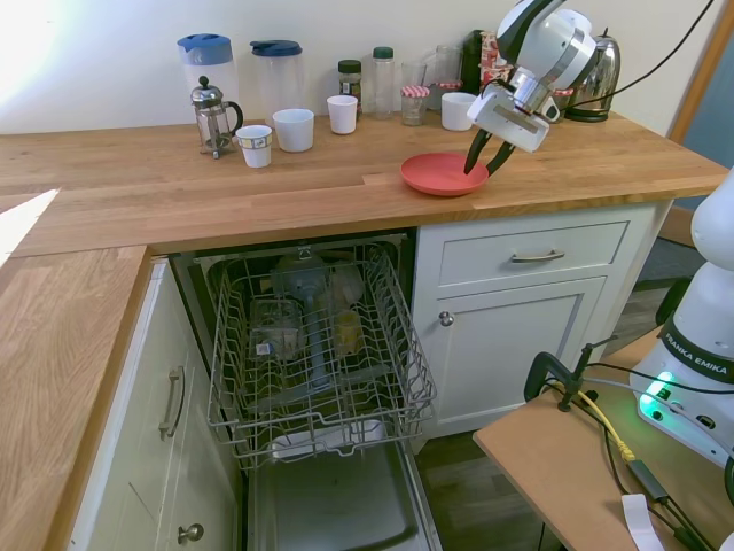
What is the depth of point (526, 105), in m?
0.893
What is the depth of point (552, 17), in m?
0.759
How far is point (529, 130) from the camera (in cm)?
95.9
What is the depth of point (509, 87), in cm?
89.5
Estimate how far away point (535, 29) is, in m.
0.749
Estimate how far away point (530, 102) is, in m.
0.891
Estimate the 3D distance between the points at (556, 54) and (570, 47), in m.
0.023
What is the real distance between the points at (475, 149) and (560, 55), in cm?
24.0
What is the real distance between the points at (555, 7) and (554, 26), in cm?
5.8
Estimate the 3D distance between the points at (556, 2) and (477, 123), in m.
0.250
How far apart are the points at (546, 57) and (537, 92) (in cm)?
10.8
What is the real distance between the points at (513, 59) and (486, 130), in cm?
15.5
